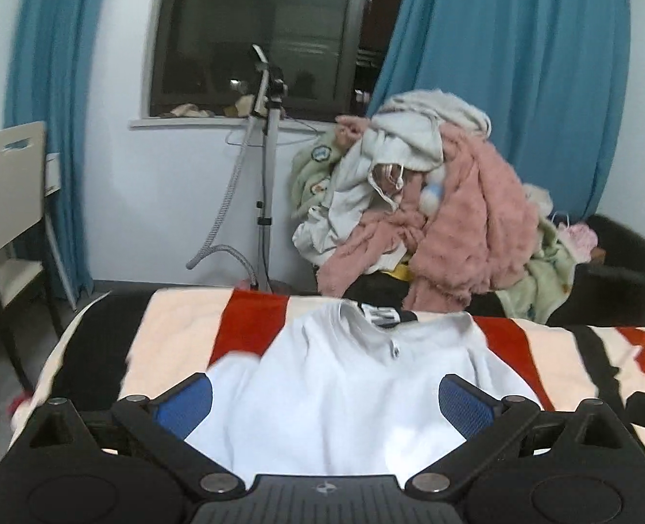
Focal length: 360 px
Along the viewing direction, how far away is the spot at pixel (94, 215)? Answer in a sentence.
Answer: The distance from the camera to the spot at pixel (94, 215) is 147.4 cm.
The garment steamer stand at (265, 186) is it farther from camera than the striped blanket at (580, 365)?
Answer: yes
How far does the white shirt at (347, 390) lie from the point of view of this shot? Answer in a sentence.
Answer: The camera's distance to the white shirt at (347, 390) comes out to 39.7 cm.
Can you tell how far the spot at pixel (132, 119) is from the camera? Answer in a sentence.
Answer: The spot at pixel (132, 119) has a depth from the camera of 134.8 cm.
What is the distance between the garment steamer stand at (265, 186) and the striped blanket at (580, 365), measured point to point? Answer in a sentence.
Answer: The vector from the garment steamer stand at (265, 186) to the striped blanket at (580, 365) has a length of 106.2 cm.
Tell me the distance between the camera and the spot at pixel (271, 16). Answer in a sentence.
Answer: In this image, the depth of the spot at pixel (271, 16) is roughly 133.3 cm.
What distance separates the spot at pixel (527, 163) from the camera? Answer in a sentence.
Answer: The distance between the lens and the spot at pixel (527, 163) is 151.2 cm.
